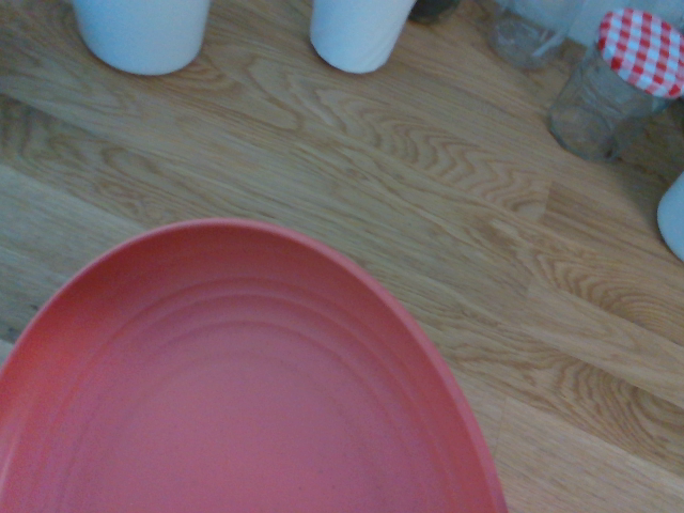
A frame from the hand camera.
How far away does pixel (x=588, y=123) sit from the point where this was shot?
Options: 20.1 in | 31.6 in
20.1 in
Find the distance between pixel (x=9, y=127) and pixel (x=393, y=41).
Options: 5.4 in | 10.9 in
10.9 in
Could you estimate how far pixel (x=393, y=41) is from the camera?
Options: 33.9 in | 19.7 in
19.7 in
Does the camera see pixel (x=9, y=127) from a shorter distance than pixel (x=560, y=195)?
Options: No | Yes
Yes
